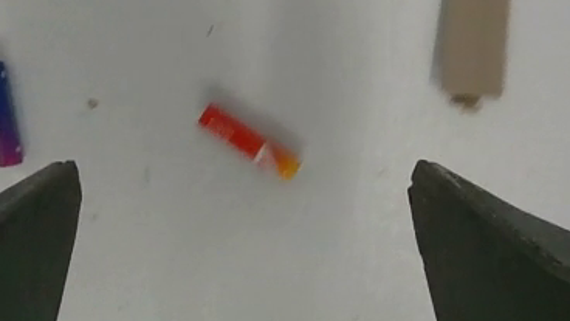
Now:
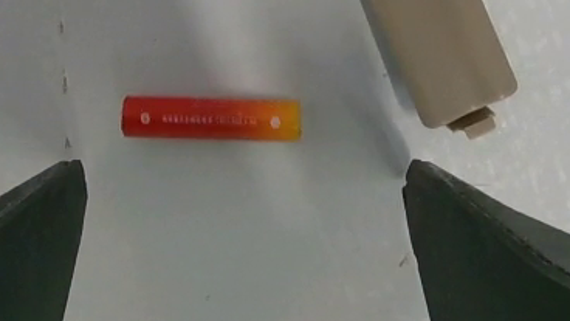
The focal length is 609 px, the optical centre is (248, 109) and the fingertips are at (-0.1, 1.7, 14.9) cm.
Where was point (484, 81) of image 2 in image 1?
[485, 80]
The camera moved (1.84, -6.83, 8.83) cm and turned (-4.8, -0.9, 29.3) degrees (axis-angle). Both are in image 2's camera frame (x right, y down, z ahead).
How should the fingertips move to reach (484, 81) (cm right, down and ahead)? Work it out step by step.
Same point in image 1: (485, 80)
Lens distortion: small
With the camera's turn undone = (485, 80) rotated by (4.8, 0.9, -29.3) degrees = (441, -87)
Shift in y = -87 - 81 = -168 px
Pixels from centre = -87 - 109 = -196 px
Depth = (focal length * move down - pixels from centre * move ahead) / shift = (609 * (-6.83) - (-196) * 8.83) / (-168) = (-4159.47 - (-1730.68)) / (-168) = -2428.79 / (-168) = 14.5 cm
Right of the camera = (x - centre x) * depth / focal length = (484 - 248) * 14.5 / 609 = 5.6 cm
Down from the camera = (y - centre y) * depth / focal length = (81 - 109) * 14.5 / 609 = -0.7 cm
From the fingertips = (right, down, depth) - fingertips = (5.6, -0.7, 14.5) - (-0.1, 1.7, 14.9) = (5.7, -2.4, -0.4) cm
Between the fingers? no
